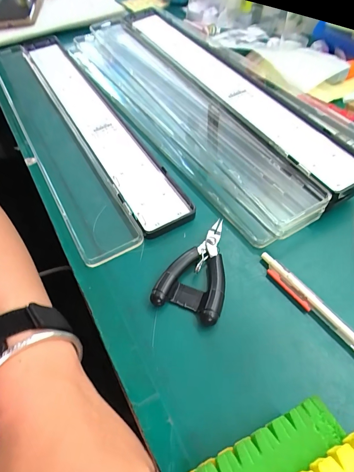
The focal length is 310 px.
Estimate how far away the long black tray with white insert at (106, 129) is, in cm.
38.0
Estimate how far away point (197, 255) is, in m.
0.25
